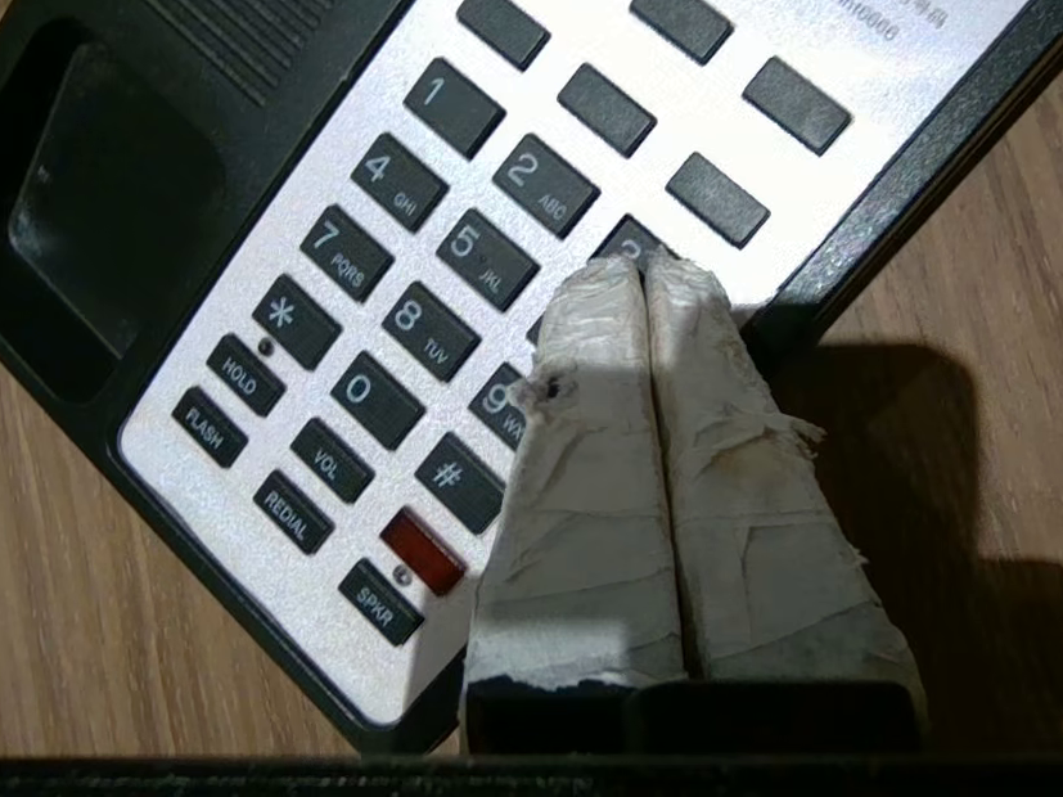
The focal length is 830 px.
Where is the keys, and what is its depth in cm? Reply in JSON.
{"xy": [465, 256], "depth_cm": 13.6}
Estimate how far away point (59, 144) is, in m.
0.166
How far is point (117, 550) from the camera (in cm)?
18.9
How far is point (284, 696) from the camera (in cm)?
17.6
